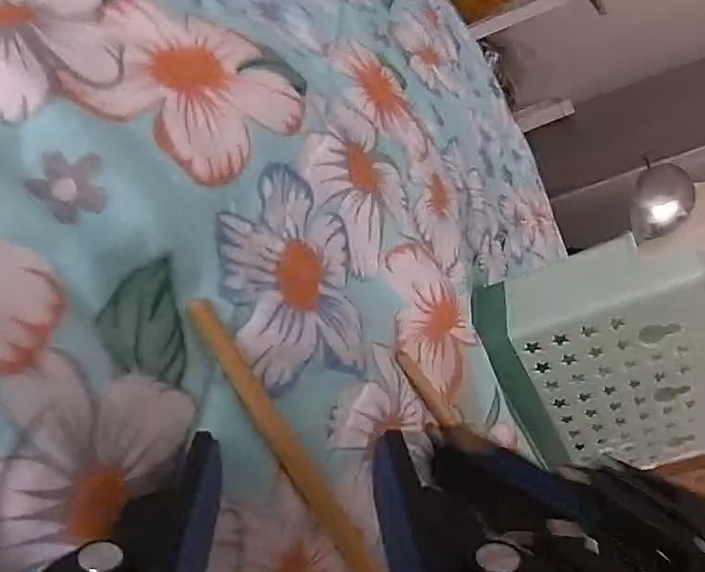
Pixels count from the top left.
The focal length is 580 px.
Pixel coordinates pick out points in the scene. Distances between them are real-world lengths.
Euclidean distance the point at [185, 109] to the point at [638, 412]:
0.324 meters.
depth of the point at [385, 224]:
0.209 meters.
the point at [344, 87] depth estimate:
0.230 meters.
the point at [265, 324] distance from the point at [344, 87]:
0.127 meters.
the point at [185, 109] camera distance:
0.141 meters.
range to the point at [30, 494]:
0.082 meters.
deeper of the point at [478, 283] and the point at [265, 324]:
The point at [478, 283].
